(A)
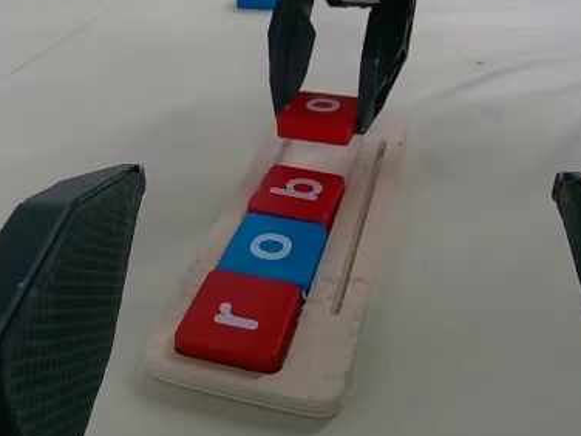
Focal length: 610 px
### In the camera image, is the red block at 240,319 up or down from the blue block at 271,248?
down

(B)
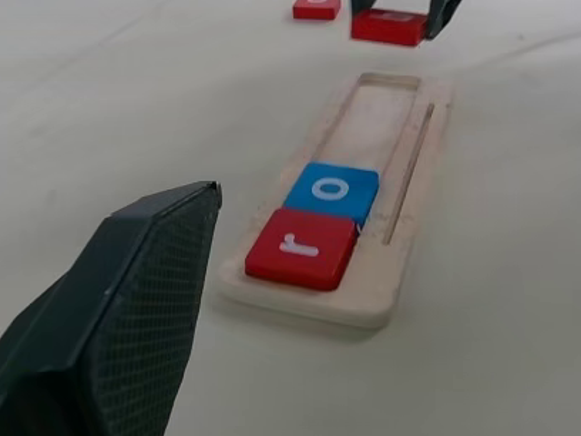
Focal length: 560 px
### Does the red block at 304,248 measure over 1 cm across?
yes

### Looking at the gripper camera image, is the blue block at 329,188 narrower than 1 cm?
no

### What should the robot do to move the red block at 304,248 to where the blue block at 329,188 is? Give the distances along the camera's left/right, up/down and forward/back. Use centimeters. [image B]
0.6 cm right; 1.8 cm up; 2.6 cm forward

